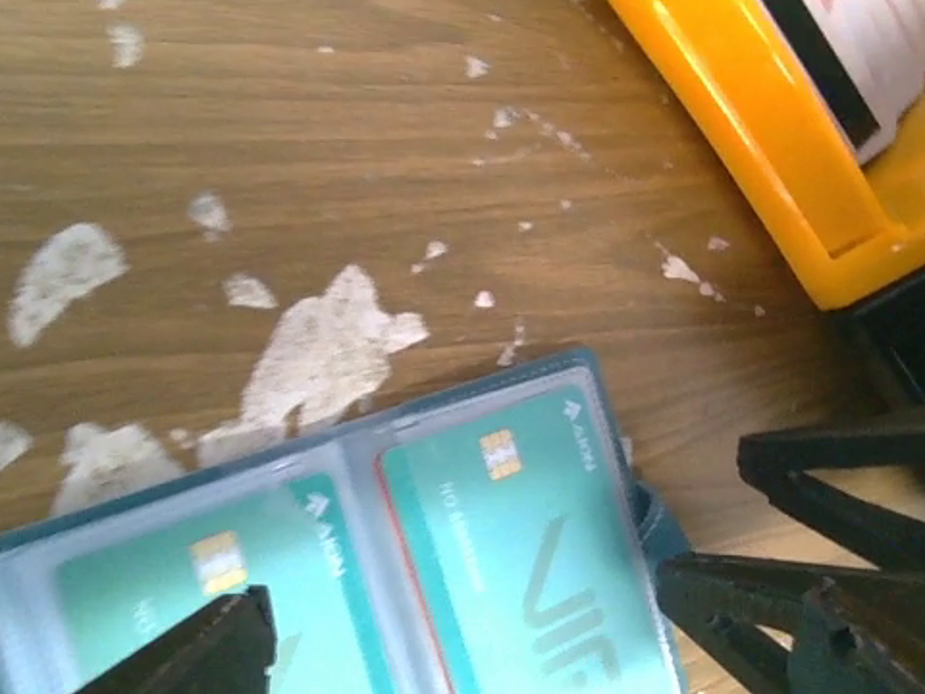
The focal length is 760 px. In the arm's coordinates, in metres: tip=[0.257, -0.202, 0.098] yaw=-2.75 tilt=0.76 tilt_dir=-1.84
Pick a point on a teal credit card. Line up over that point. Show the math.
Teal credit card: at (507, 500)
Spot straight below the gripper: (348, 571)
Error right in the image ≈ 0.037 m
Error up in the image ≈ 0.015 m
Image right, in the arm's axes = (cos(yaw), sin(yaw)) = (cos(-2.75), sin(-2.75)) = (-0.924, -0.382)
Image up, in the arm's axes = (-sin(yaw), cos(yaw)) = (0.382, -0.924)
Move = error right · image right + error up · image up = 0.037 · (-0.924, -0.382) + 0.015 · (0.382, -0.924) = (-0.028, -0.028) m
Target = tip + move = (0.257, -0.202) + (-0.028, -0.028) = (0.229, -0.230) m
Length of the move = √((-0.028)² + (-0.028)²) = 0.040 m
Already lined up (within 0.02 m)? 0.040 ≥ 0.02, so no
